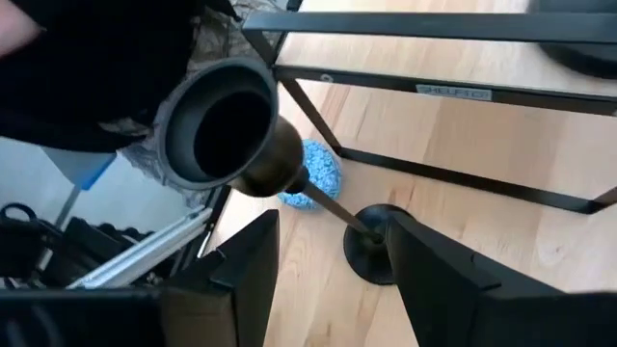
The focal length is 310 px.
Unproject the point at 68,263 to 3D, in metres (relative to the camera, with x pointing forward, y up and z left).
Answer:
(0.374, -0.111, 0.289)

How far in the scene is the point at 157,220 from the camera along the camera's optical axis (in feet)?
4.443

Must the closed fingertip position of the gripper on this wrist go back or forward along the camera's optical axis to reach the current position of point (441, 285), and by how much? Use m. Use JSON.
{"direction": "back", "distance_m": 0.037}

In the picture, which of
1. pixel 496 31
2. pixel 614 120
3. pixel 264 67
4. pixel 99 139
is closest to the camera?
pixel 264 67

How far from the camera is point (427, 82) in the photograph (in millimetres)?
144

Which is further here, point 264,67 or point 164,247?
point 164,247

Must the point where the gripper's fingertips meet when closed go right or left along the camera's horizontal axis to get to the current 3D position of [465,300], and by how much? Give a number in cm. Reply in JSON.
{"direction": "right", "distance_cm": 2.2}

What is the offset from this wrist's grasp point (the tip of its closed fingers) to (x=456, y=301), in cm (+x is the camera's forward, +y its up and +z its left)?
(-4.3, -0.9, -2.1)

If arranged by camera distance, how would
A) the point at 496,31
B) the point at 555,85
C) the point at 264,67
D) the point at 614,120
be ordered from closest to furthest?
the point at 264,67
the point at 496,31
the point at 614,120
the point at 555,85

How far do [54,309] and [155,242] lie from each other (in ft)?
0.965

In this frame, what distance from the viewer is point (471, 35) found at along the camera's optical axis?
4.20 inches

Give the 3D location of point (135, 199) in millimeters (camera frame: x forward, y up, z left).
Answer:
(1452, -127, 804)

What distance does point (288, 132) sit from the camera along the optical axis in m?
0.075

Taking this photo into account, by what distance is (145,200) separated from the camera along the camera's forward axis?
142.5 cm

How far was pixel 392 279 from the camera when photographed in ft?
0.829

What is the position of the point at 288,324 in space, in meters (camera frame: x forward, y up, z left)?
(0.275, -0.135, 0.017)

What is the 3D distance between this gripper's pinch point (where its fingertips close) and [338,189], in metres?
0.172

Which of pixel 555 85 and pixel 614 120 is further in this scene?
pixel 555 85

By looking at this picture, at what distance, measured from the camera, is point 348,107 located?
0.325m

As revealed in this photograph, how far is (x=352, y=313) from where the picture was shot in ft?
0.849

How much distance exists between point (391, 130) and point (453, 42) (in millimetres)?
107

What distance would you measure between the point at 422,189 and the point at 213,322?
0.249 m

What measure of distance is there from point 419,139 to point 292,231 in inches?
5.81

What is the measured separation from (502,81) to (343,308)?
243 mm

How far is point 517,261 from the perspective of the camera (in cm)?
22.9

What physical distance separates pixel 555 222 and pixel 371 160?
148 mm
